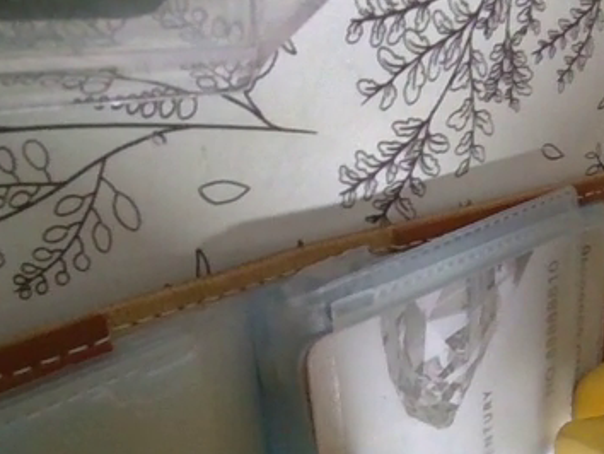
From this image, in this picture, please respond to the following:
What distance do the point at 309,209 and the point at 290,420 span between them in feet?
0.094

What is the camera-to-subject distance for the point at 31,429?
2.76 inches

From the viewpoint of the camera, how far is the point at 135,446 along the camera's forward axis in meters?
0.077

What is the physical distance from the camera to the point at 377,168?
0.096 m

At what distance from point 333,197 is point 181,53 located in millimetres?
28

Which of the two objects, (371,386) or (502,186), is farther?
(502,186)

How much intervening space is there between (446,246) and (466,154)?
1.9 cm

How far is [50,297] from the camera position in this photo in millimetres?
77

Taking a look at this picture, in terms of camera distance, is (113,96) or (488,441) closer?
(113,96)

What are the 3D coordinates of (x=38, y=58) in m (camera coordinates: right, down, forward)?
(-0.027, -0.017, 0.071)

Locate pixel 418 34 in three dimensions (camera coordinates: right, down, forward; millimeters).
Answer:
(17, -27, 96)

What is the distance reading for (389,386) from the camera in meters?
0.089

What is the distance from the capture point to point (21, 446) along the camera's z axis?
0.070 meters

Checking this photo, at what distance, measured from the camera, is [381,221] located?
0.324 ft

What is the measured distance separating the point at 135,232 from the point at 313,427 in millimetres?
33

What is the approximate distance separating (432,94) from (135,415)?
61mm

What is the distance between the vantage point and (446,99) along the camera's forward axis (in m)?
0.100

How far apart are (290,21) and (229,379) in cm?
4.6

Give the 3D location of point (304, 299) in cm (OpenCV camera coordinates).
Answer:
(0.0, 0.9, 8.3)

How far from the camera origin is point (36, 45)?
7.1cm
